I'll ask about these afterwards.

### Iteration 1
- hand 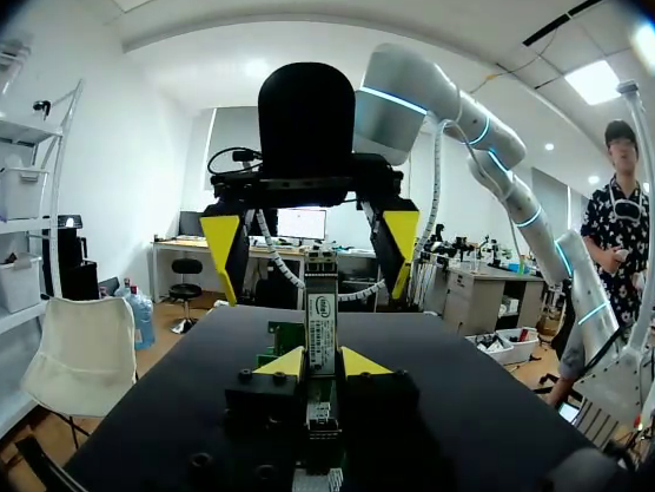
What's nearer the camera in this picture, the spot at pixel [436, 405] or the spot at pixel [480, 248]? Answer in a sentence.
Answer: The nearer one is the spot at pixel [436, 405].
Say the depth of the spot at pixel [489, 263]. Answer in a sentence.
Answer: It's roughly 2.6 metres from the lens.

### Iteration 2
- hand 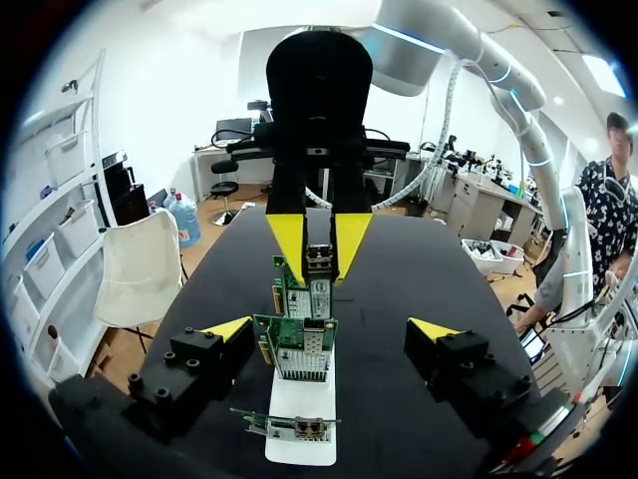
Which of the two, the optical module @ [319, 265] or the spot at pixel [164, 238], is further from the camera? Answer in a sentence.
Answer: The spot at pixel [164, 238] is the more distant one.
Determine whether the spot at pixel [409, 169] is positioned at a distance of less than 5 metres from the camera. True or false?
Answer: True.
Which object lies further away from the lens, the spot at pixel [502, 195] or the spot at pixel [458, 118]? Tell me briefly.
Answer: the spot at pixel [458, 118]

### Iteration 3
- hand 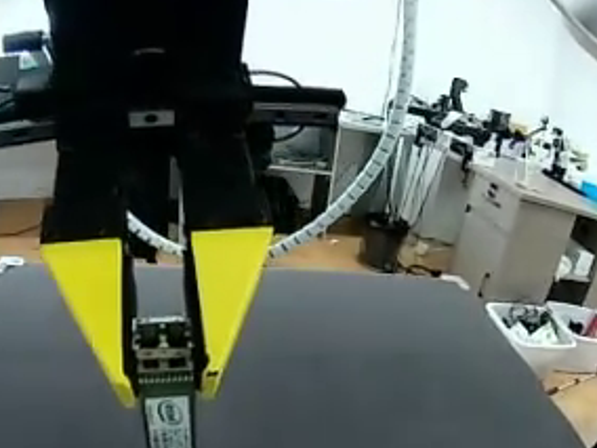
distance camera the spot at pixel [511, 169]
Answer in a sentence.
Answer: Its depth is about 2.0 metres.
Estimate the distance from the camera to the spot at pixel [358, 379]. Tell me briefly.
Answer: Somewhere near 0.4 metres.
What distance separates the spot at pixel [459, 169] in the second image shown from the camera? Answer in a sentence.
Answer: I'd estimate 1.7 metres.

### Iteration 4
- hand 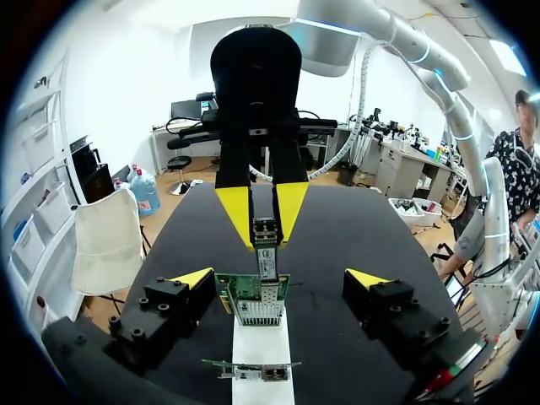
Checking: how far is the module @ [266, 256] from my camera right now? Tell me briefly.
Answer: 0.1 metres from the camera.
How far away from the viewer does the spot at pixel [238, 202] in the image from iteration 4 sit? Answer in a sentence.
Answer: Its depth is about 0.1 metres.
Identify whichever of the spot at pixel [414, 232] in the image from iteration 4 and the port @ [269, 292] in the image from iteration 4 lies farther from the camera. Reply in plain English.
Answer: The spot at pixel [414, 232] in the image from iteration 4, by depth.
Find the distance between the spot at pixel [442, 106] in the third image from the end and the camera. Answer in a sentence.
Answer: It's 2.2 metres away.
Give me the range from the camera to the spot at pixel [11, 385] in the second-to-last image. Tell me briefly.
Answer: 0.3 metres or so.
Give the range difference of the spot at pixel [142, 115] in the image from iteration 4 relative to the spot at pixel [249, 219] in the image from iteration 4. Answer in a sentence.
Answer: The gap is 1.5 metres.
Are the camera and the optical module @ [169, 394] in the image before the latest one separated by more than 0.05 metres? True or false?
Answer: True.
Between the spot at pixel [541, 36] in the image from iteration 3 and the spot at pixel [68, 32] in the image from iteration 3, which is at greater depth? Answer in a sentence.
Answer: I'd go with the spot at pixel [541, 36] in the image from iteration 3.
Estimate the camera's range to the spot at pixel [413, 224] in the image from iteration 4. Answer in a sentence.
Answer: The depth is 1.6 metres.
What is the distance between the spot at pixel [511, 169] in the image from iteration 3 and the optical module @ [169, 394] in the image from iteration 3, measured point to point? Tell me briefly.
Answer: Roughly 2.2 metres.
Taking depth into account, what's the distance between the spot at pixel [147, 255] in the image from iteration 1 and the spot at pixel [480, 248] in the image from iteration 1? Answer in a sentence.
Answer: It comes to 3.9 metres.
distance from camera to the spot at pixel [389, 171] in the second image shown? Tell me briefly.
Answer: About 2.5 metres from the camera.
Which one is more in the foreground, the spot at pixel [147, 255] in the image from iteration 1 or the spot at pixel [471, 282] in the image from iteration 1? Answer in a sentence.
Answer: It looks like the spot at pixel [471, 282] in the image from iteration 1 is nearer.
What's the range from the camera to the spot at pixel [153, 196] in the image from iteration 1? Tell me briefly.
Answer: Roughly 2.3 metres from the viewpoint.
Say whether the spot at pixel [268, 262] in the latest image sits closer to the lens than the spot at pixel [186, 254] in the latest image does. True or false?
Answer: True.
